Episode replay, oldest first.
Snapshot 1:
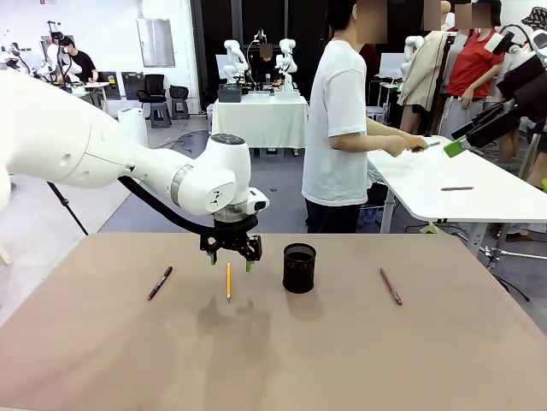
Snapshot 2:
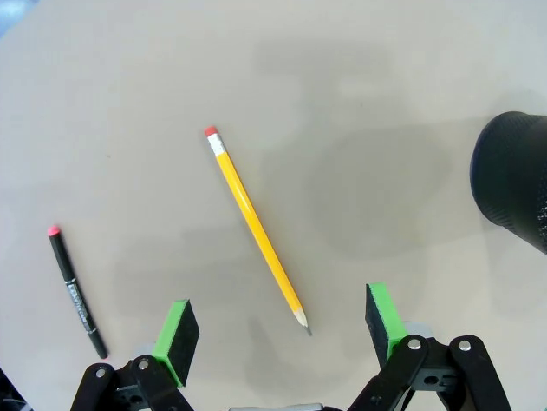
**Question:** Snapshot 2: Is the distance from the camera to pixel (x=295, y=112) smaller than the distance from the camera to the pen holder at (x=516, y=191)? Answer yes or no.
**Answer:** No.

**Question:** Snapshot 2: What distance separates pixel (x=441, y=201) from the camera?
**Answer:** 18.4 centimetres.

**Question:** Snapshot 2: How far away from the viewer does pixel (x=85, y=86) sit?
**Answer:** 18.7 centimetres.

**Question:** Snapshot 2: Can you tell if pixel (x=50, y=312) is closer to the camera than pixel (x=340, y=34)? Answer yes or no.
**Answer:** No.

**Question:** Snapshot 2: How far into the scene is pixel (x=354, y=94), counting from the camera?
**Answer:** 17.3 centimetres.

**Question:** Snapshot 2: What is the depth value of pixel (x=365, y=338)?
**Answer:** 21.7 centimetres.

